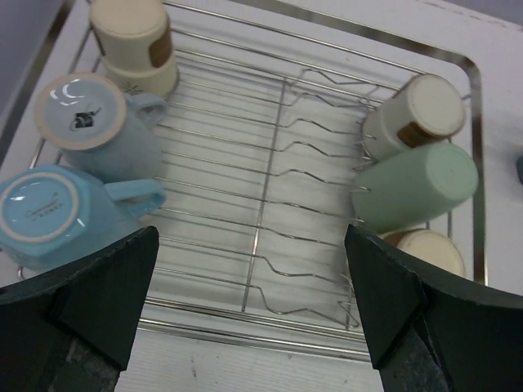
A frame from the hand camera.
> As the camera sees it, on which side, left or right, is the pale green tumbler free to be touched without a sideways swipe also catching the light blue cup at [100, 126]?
Right.
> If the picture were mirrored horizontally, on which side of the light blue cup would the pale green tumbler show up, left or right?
Left.
